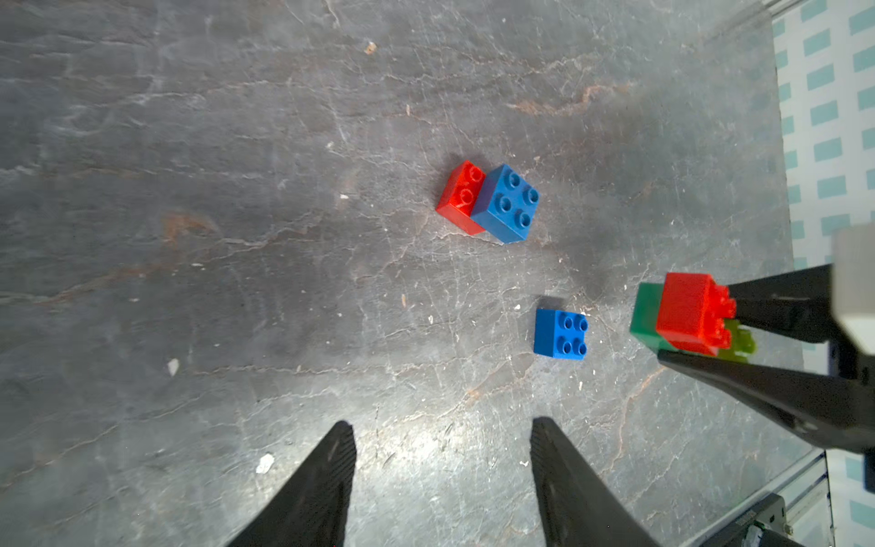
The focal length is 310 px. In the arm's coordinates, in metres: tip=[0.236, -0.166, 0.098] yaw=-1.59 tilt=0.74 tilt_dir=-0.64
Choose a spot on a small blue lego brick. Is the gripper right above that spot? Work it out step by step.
Small blue lego brick: pixel (506, 206)
Where the gripper would land: (366, 379)
Offset right in the image: about 0.067 m
Offset up in the image: about 0.091 m
Image right, in the arm's axes = (cos(yaw), sin(yaw)) = (cos(-1.59), sin(-1.59)) = (-0.019, -1.000)
Image up, in the arm's axes = (-sin(yaw), cos(yaw)) = (1.000, -0.019)
Move = offset right * image right + offset up * image up = 0.067 * (-0.019, -1.000) + 0.091 * (1.000, -0.019) = (0.090, -0.069) m
Goal = tip + move = (0.236, -0.166) + (0.090, -0.069) = (0.326, -0.235) m
Distance to move = sqrt(0.090^2 + (-0.069)^2) = 0.113 m
Lined up (within 0.02 m)? 0.113 >= 0.02, so no
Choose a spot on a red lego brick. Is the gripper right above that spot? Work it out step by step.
Red lego brick: pixel (697, 304)
Where the gripper would land: (366, 379)
Offset right in the image: about 0.138 m
Offset up in the image: about 0.038 m
Image right, in the arm's axes = (cos(yaw), sin(yaw)) = (cos(-1.59), sin(-1.59)) = (-0.019, -1.000)
Image up, in the arm's axes = (-sin(yaw), cos(yaw)) = (1.000, -0.019)
Move = offset right * image right + offset up * image up = 0.138 * (-0.019, -1.000) + 0.038 * (1.000, -0.019) = (0.035, -0.139) m
Goal = tip + move = (0.236, -0.166) + (0.035, -0.139) = (0.271, -0.305) m
Distance to move = sqrt(0.035^2 + (-0.139)^2) = 0.143 m
Lined up (within 0.02 m)? 0.143 >= 0.02, so no
